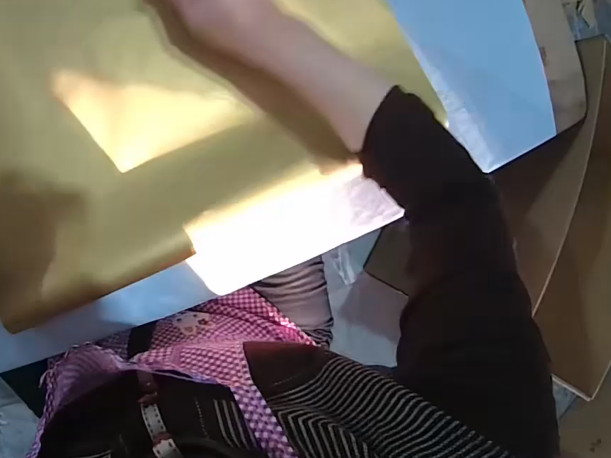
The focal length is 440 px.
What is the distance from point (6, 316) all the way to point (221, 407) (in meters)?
0.233

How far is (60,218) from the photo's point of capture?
13.58 inches

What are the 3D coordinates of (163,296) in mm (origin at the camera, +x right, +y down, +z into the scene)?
(-136, 67, 406)

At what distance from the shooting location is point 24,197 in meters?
0.335

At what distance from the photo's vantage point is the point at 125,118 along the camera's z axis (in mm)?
363

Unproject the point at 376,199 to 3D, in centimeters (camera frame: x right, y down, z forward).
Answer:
(7.9, -3.0, 47.3)

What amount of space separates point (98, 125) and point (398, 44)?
0.324m

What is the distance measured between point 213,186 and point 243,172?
0.031m

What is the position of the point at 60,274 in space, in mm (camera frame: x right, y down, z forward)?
(-214, 43, 341)

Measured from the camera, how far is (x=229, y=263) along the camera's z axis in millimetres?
417

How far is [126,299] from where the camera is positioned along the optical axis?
0.391 meters

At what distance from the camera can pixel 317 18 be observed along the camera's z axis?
398 millimetres

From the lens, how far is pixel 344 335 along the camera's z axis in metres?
1.139

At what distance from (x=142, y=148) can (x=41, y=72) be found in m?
0.121

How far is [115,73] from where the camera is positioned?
35.1 cm

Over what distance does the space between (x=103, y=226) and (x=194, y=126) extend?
12.6 centimetres

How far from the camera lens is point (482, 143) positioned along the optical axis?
0.530 m
